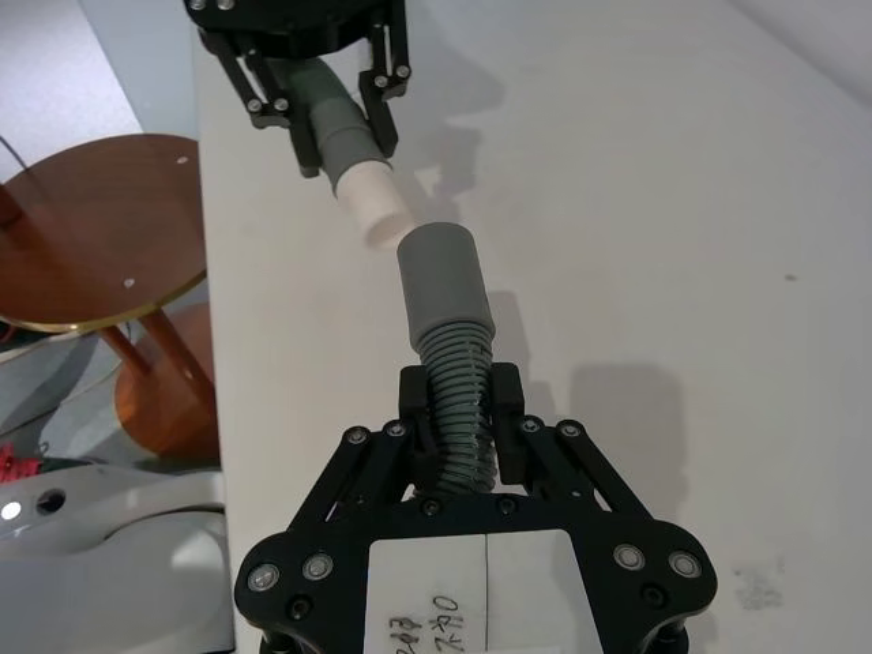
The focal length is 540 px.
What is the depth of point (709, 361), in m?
0.317
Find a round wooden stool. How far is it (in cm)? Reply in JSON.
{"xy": [101, 224], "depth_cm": 69.1}
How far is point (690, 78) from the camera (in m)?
0.447
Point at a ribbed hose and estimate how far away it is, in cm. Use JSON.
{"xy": [455, 348], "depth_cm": 17.3}
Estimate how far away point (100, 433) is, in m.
1.068
